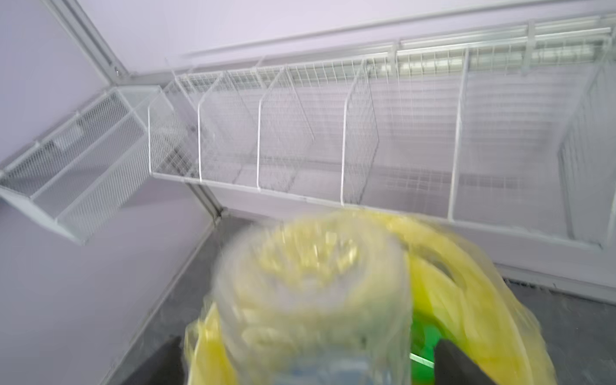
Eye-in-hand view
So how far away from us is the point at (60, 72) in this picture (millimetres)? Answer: 542 mm
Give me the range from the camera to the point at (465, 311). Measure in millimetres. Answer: 284 mm
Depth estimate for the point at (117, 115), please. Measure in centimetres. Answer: 60.2 cm
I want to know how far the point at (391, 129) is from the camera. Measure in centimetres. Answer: 43.7 cm
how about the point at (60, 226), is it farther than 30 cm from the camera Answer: yes
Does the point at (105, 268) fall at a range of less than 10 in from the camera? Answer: no
